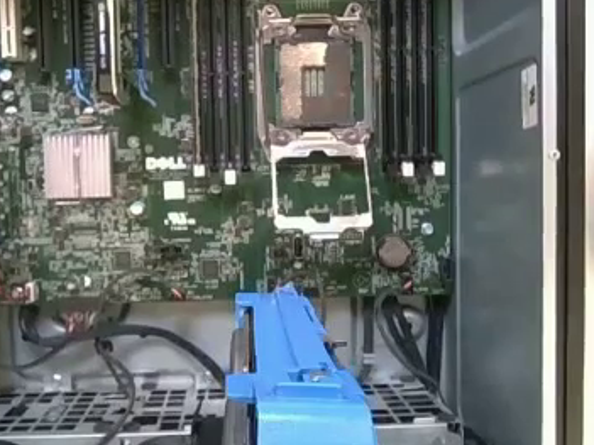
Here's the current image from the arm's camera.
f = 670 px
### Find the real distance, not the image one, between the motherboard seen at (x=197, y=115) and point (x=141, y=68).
That's roughly 0.047 meters.

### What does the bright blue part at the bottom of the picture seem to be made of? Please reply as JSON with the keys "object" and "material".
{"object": "bright blue part", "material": "plastic"}

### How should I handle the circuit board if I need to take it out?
Power off, ground yourself, hold the edges.

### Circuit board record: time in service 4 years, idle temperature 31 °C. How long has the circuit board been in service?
4 years

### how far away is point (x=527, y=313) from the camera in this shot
Depth: 0.344 meters.

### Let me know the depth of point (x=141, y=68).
I'd say 0.425 meters.

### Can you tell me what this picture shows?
It shows the inside of an open computer case with a green Dell circuit board, an open processor socket, dark memory slots, cables and a blue plastic part in front.

